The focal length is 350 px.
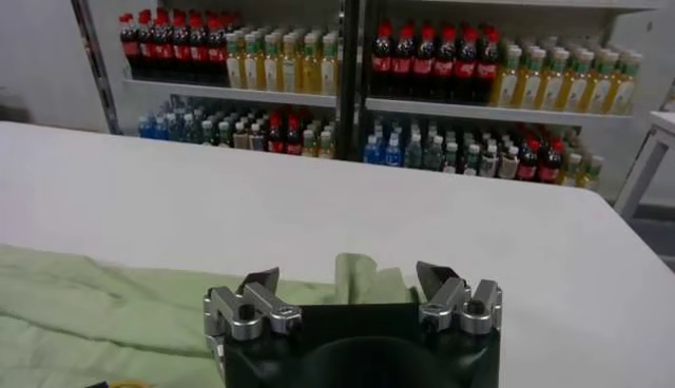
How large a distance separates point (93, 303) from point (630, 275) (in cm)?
56.0

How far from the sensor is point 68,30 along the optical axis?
1.976m

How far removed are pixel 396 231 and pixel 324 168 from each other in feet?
0.644

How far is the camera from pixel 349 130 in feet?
4.082

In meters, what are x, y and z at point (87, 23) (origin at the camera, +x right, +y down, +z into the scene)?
(-0.920, -0.630, 1.252)

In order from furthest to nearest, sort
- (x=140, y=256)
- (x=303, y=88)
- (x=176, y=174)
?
(x=303, y=88) → (x=176, y=174) → (x=140, y=256)

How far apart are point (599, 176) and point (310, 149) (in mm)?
1067

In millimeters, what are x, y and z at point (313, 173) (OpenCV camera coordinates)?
(-45, -41, 572)

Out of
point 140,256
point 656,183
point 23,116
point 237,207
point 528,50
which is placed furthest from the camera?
point 23,116

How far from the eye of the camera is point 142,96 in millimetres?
1568

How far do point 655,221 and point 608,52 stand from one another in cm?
133.9

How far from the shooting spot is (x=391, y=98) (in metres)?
1.233

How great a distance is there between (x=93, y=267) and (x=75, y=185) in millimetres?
218

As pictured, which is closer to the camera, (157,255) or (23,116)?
(157,255)

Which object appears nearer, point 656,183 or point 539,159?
point 539,159

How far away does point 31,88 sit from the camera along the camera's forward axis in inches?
86.51

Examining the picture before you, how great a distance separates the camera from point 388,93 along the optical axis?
125.4cm

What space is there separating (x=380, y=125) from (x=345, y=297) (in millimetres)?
1180

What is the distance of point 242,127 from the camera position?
1.416 meters

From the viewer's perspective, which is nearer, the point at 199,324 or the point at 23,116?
the point at 199,324

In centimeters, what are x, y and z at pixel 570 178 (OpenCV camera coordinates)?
(81.7, -7.0, 124.2)

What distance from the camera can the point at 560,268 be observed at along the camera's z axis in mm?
395

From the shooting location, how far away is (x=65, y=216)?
445 millimetres
